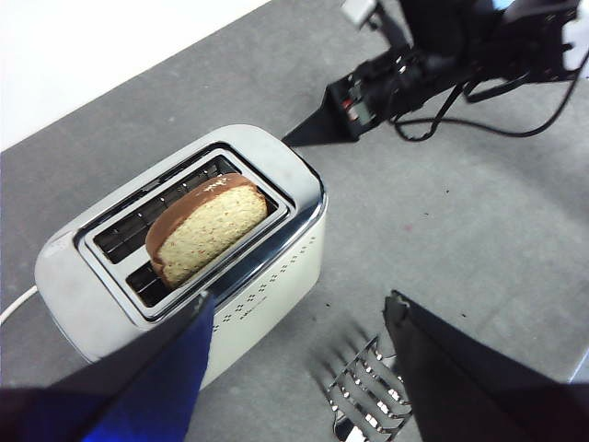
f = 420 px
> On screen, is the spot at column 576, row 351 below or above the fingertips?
below
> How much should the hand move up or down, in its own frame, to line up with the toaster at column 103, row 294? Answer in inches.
4.0 down
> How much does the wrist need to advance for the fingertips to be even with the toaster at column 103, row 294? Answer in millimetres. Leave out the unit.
181
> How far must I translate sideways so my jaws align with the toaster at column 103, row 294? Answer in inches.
6.3 to the left
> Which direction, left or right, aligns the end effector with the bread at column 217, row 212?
left
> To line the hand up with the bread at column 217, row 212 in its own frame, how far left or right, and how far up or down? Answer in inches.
2.7 to the left and 1.6 down
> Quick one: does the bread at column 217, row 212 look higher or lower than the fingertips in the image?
higher
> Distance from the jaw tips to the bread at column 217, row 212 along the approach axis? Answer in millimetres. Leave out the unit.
204
